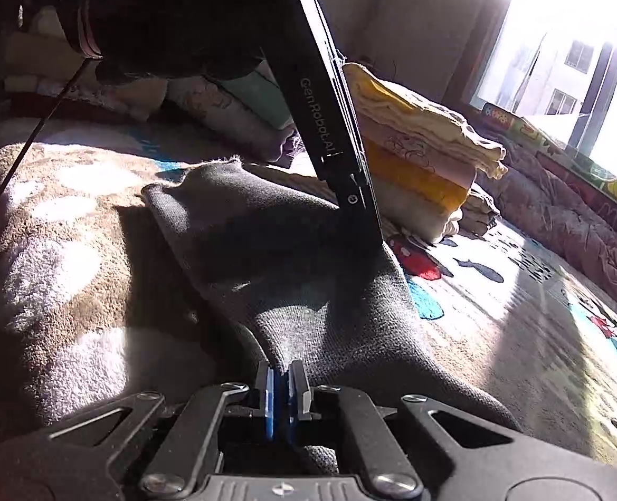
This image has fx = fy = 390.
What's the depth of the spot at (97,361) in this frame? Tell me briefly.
In this image, the depth of the spot at (97,361) is roughly 16.6 centimeters.
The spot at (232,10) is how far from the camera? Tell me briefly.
The depth of the spot at (232,10) is 13.2 centimeters.
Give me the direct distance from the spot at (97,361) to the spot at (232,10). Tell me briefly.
The 3D distance between the spot at (97,361) and the spot at (232,10) comes to 17.0 centimeters.
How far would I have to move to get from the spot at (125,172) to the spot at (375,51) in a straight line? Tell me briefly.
Going straight from the spot at (125,172) to the spot at (375,51) covers 219.2 centimeters.
